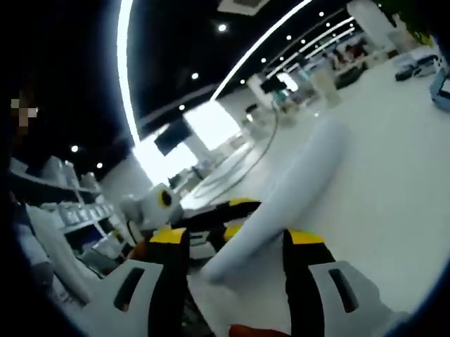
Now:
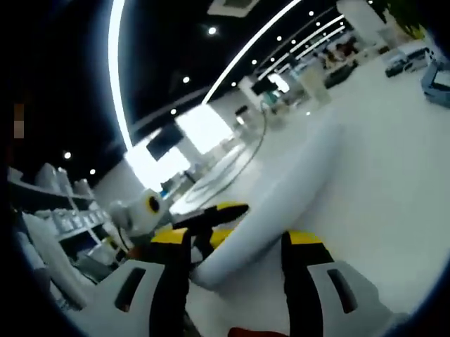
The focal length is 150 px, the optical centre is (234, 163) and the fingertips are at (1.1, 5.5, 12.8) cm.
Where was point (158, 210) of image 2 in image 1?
[170, 204]
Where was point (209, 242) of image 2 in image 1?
[223, 236]
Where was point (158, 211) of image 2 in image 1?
[170, 205]
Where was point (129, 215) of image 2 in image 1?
[141, 208]
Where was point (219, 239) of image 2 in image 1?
[230, 234]
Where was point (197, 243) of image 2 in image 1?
[210, 238]
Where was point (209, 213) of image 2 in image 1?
[220, 209]
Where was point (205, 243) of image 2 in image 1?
[218, 238]
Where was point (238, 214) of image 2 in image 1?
[249, 210]
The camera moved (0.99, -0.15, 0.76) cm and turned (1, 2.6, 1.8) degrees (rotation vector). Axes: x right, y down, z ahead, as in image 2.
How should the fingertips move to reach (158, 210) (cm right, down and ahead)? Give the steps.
In image 1: (170, 204)
Lens distortion: too large to triangulate
Estimated depth ≈ 18.9 cm
Right of the camera ≈ -11.0 cm
Down from the camera ≈ 6.8 cm
From the fingertips = (right, down, depth) - fingertips = (-11.0, 6.8, 18.9) - (1.1, 5.5, 12.8) = (-12.1, 1.3, 6.1) cm
Would closing now pinch that exact spot? no
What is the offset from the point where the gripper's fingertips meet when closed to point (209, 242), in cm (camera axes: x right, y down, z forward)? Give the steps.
In image 1: (223, 236)
Lens distortion: too large to triangulate
Estimated depth ≈ 15.3 cm
Right of the camera ≈ -2.9 cm
Down from the camera ≈ 9.1 cm
From the fingertips = (right, down, depth) - fingertips = (-2.9, 9.1, 15.3) - (1.1, 5.5, 12.8) = (-4.0, 3.6, 2.5) cm
Would closing now pinch that exact spot? no
